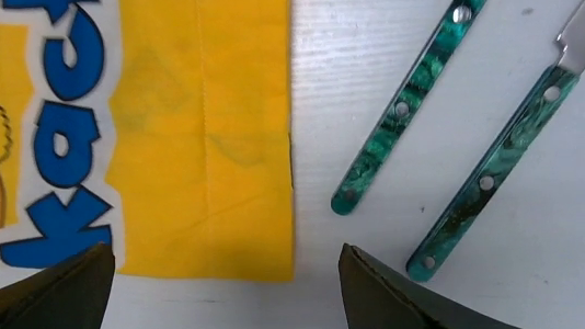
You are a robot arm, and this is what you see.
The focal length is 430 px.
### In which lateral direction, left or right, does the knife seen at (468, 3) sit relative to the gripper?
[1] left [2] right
2

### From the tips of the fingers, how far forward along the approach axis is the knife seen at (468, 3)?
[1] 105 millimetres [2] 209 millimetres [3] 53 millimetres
1

